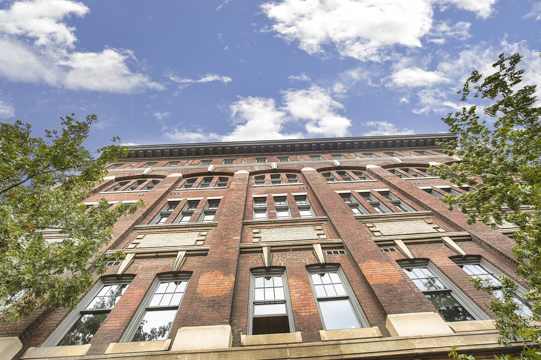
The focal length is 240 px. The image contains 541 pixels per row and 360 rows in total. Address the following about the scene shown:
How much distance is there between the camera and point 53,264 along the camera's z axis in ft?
17.5

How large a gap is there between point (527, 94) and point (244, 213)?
10867 millimetres

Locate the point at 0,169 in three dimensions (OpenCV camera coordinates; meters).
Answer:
(-6.50, -0.25, 5.80)

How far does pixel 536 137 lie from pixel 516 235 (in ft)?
8.94

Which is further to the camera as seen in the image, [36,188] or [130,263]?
[130,263]

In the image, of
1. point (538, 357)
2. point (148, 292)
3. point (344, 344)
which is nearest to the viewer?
point (538, 357)

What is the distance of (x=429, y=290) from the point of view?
24.5 ft

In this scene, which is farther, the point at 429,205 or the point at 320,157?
the point at 320,157

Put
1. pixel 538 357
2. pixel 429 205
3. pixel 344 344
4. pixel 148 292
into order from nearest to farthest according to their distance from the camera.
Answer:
pixel 538 357, pixel 344 344, pixel 148 292, pixel 429 205

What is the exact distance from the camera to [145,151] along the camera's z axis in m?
20.9

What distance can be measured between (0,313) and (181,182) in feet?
36.6

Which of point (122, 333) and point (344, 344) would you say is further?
point (122, 333)

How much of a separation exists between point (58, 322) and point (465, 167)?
12.6 metres

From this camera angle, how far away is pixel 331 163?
18500 mm

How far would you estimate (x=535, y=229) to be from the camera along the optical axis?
5.33 meters

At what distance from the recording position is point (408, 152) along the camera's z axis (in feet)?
68.2

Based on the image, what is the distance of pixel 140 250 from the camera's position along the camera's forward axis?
29.8 feet

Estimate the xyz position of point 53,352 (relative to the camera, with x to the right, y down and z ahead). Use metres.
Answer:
(-5.21, 4.14, 5.77)

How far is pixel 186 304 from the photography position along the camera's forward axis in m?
7.05

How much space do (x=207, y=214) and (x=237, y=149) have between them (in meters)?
9.35

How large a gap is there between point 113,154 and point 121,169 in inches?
502

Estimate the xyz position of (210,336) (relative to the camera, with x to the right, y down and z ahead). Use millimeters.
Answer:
(-1437, 3740, 5734)

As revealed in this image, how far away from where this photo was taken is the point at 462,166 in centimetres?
746
